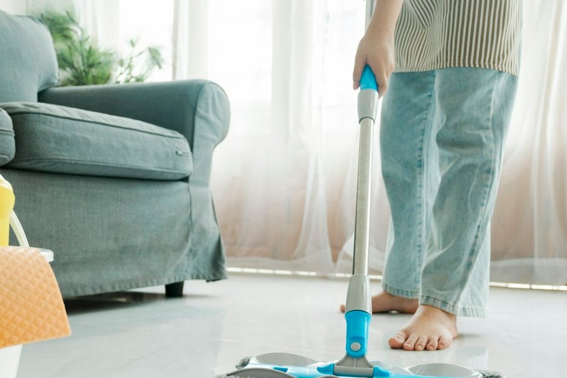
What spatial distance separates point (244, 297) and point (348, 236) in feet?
2.71

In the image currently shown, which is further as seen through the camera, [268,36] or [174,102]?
[268,36]

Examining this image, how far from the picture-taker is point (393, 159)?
1.76m

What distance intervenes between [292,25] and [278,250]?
3.13ft

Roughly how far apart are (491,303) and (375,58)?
1277mm

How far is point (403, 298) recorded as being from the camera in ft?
5.94

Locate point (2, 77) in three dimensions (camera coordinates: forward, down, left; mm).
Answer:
(2241, -351, 883)

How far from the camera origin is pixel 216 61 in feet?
10.9

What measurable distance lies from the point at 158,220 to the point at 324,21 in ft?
4.78

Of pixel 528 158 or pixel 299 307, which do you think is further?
pixel 528 158

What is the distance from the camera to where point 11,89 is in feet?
7.40

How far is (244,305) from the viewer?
77.4 inches

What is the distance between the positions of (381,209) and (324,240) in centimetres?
27

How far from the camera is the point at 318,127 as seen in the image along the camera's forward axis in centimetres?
305

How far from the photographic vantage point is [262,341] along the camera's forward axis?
141 centimetres

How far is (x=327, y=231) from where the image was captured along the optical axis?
9.92 ft

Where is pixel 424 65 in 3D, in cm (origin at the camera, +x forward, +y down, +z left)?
(168, -28, -31)

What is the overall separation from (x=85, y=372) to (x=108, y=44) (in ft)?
9.04

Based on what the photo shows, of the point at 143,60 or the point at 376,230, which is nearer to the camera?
the point at 376,230

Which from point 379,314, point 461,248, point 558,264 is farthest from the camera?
point 558,264

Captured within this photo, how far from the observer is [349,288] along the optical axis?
3.42 feet

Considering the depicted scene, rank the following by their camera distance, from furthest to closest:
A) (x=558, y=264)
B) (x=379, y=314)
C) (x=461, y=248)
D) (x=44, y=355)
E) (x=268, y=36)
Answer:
1. (x=268, y=36)
2. (x=558, y=264)
3. (x=379, y=314)
4. (x=461, y=248)
5. (x=44, y=355)

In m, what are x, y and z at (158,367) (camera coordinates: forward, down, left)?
(1.13, 0.28, 0.20)
